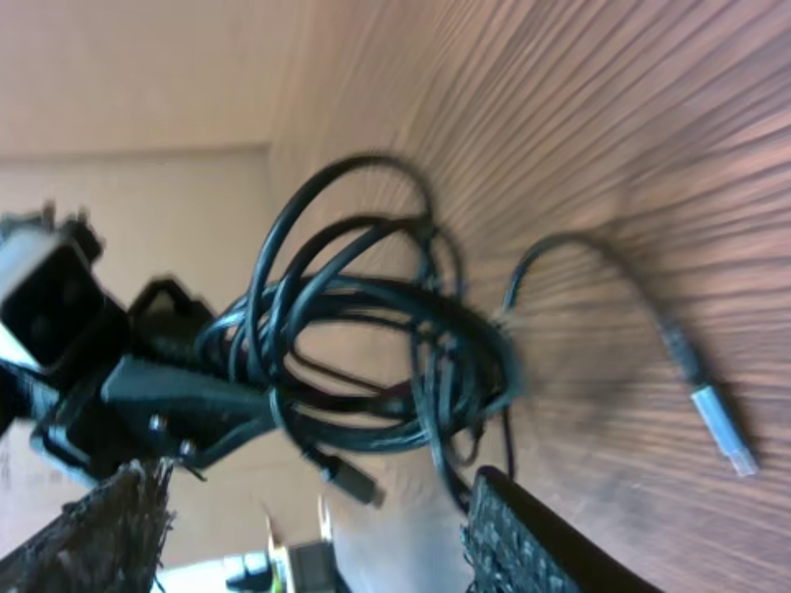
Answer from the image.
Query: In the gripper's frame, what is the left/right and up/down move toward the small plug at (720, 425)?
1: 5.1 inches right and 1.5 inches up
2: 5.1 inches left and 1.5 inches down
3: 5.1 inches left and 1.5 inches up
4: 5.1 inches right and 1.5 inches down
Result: 4
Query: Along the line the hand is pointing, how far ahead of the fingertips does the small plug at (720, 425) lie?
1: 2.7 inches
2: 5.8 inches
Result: 1
